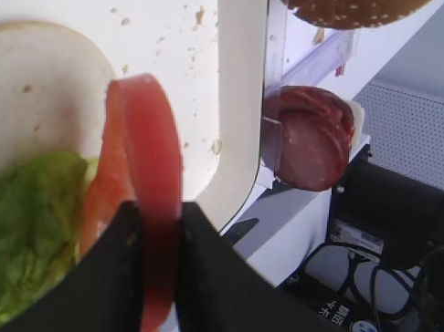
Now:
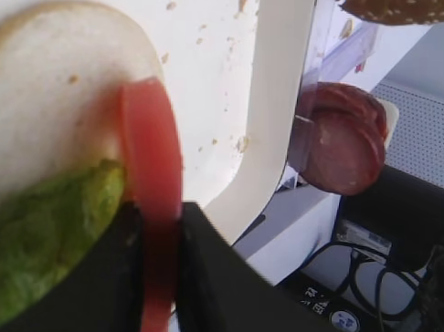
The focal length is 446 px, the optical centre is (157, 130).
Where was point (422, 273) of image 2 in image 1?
[416, 272]
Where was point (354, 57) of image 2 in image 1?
[332, 60]
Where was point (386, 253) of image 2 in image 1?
[379, 251]
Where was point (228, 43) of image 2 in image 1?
[190, 53]
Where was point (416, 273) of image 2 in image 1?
[409, 271]
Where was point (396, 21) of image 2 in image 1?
[345, 25]
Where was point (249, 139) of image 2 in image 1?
[223, 141]
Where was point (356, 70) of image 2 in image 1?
[337, 73]
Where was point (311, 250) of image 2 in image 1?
[306, 251]
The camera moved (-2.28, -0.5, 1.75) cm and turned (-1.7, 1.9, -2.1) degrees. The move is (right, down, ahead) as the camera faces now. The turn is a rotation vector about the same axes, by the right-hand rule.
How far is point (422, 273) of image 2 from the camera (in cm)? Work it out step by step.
Match in image 1: (416, 272)
Lens distortion: small
Corrected for the turn = (416, 272) rotated by (1.7, -1.9, 2.1) degrees = (389, 264)
Parallax in x = 389 − 422 = -33 px
Pixels from centre = 389 − 157 = 232 px
Depth = (focal length × move right − pixels from centre × move ahead) ÷ parallax = (446 × (-2.28) − 232 × 1.75) ÷ (-33) = (-1016.88 − 406) ÷ (-33) = -1422.88 ÷ (-33) = 43.1 cm
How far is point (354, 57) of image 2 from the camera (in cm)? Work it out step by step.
Match in image 1: (332, 60)
Lens distortion: small
Corrected for the turn = (332, 60) rotated by (1.7, -1.9, 2.1) degrees = (319, 53)
Parallax in x = 319 − 354 = -35 px
Pixels from centre = 319 − 157 = 162 px
Depth = (focal length × move right − pixels from centre × move ahead) ÷ parallax = (446 × (-2.28) − 162 × 1.75) ÷ (-35) = (-1016.88 − 283.5) ÷ (-35) = -1300.38 ÷ (-35) = 37.2 cm
